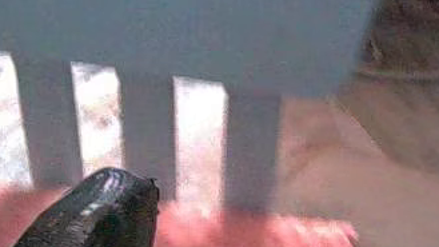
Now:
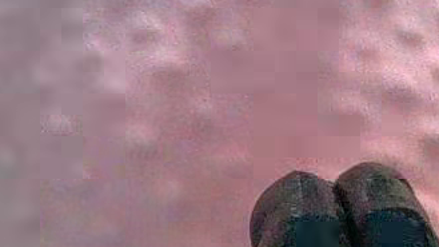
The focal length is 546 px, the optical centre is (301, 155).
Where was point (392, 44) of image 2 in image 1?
out of view
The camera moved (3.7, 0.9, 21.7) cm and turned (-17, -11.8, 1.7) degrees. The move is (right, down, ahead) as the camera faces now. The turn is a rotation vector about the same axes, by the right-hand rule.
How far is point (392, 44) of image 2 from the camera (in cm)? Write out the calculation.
In image 1: out of view, so can't triangulate
Depth ≈ 16.6 cm
